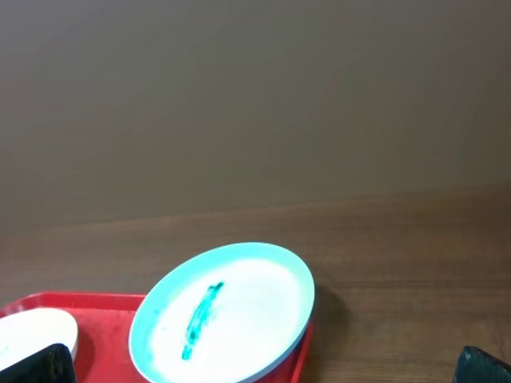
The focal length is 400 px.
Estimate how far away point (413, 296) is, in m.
0.38
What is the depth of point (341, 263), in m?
0.46
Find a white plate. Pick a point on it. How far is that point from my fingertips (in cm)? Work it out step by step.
Where the fingertips would meet: at (263, 364), depth ≈ 9.5 cm
White plate: at (252, 322), depth ≈ 37.5 cm
Ahead = object depth − fingertip depth = 37.5 − 9.5 = 28.0 cm
Right of the fingertips ≈ -1.1 cm
Down from the fingertips ≈ 6.3 cm
Distance = √(ahead² + right² + down²) = √(28.0² + (-1.1)² + 6.3²) = 28.7 cm
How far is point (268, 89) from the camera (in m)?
0.57
